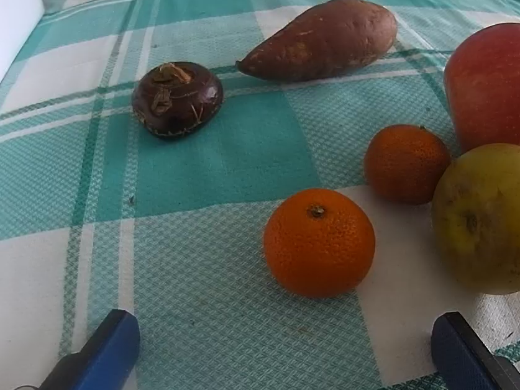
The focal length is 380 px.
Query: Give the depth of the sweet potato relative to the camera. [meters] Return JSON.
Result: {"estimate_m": 0.174}
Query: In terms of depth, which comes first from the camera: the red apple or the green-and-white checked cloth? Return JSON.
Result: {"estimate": "red apple"}
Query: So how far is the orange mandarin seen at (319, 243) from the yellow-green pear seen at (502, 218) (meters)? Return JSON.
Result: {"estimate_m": 0.053}
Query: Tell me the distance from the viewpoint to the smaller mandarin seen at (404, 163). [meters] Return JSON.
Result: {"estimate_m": 0.128}
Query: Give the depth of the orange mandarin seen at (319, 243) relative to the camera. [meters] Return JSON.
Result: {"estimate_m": 0.108}
